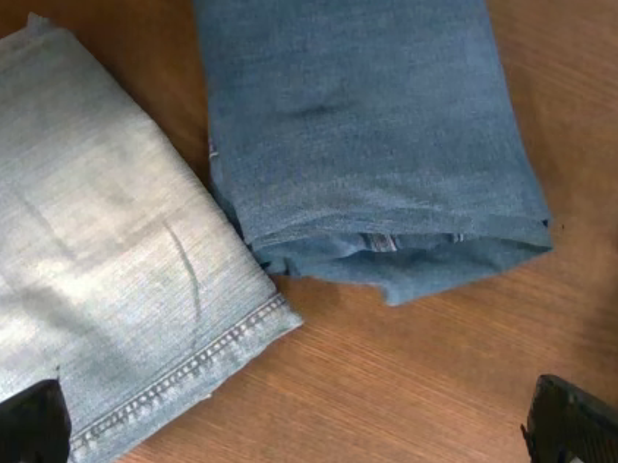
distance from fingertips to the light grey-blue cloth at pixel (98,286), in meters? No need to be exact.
0.20 meters, roughly.
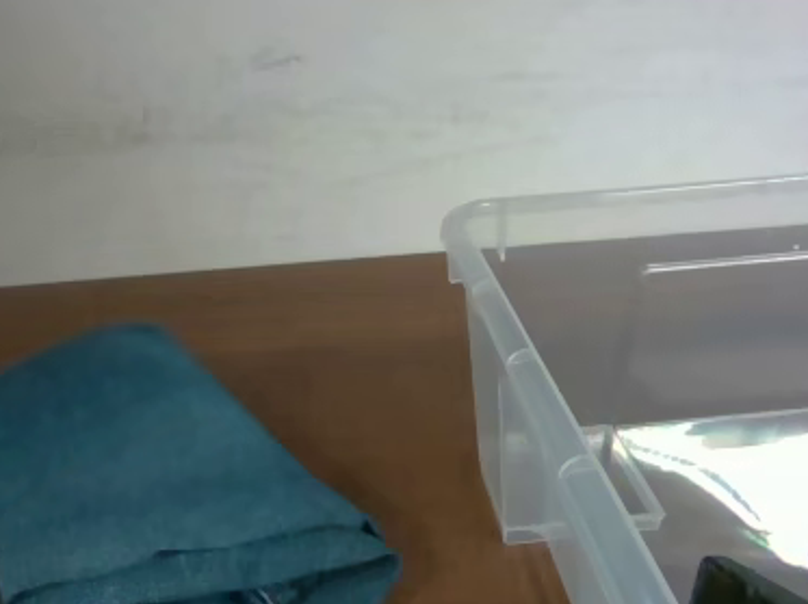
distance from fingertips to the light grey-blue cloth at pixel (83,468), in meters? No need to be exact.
0.25 meters, roughly.
